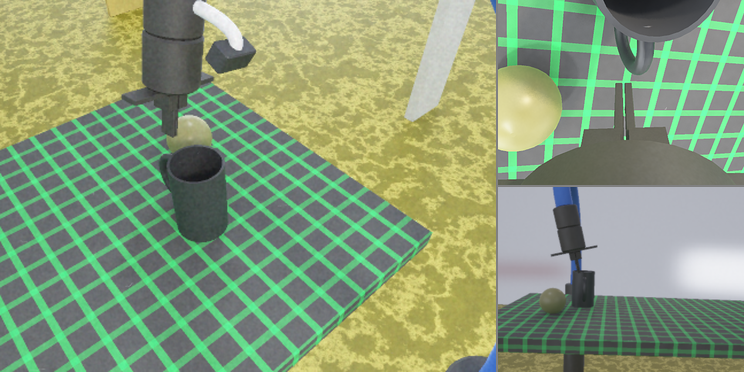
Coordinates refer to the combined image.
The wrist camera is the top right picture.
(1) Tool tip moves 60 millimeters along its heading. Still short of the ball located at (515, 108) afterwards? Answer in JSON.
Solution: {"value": false}
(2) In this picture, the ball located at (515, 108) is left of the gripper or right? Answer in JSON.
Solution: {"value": "left"}
